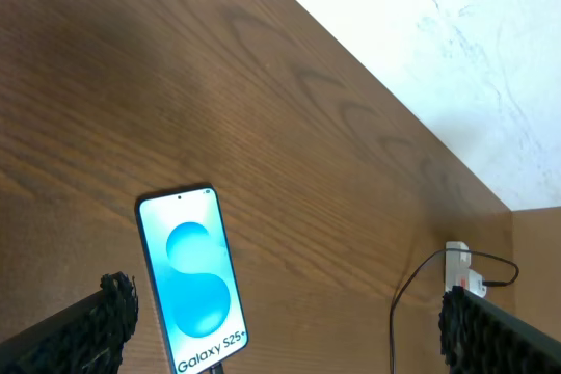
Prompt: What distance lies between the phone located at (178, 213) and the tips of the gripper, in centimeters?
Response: Around 22.1 centimeters.

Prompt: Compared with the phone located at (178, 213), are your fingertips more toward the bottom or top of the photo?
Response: Bottom.

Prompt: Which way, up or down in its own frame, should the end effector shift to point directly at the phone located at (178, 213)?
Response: Down.

